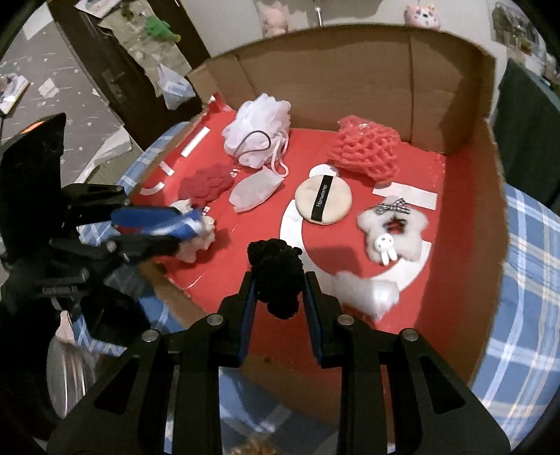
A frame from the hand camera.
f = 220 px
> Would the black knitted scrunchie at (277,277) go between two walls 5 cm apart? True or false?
true
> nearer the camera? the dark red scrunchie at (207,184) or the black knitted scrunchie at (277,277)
black knitted scrunchie
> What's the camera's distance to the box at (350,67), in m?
0.169
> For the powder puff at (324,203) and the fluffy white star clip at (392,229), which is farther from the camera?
powder puff
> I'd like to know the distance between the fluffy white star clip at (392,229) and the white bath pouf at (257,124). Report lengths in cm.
17.1
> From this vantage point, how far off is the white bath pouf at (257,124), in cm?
21.7
